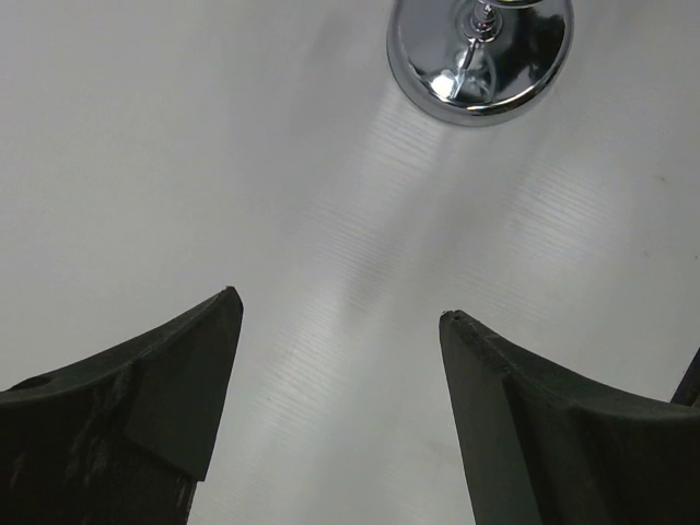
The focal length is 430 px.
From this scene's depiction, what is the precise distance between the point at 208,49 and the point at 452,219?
261mm

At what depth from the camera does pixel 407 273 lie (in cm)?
36.0

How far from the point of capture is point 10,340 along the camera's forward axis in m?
0.39

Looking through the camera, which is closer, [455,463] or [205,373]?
[205,373]

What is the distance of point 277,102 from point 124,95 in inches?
5.54

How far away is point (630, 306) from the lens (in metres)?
0.35

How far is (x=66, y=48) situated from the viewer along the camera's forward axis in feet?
1.26

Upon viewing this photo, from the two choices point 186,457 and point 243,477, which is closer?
point 186,457

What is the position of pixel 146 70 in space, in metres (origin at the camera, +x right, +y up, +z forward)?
(-0.185, 0.177, 0.379)

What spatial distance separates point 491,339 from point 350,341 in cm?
25.4

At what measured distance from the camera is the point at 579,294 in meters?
0.35

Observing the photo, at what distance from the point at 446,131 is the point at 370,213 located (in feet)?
0.31

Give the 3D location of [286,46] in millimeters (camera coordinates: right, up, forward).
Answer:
(-58, 192, 370)

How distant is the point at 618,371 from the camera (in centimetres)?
34.7

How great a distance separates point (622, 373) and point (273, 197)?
325 millimetres

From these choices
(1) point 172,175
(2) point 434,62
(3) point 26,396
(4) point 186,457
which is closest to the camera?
(3) point 26,396

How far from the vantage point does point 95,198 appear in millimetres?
382

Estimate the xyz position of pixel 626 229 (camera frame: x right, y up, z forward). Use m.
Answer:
(0.224, 0.032, 0.347)

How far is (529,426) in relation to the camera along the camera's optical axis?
7.9 centimetres

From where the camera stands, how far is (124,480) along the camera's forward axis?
0.259 ft

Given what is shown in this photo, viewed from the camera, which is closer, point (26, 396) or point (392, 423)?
point (26, 396)

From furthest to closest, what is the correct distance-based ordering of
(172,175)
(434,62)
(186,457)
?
(172,175) → (434,62) → (186,457)

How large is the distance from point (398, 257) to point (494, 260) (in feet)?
0.26
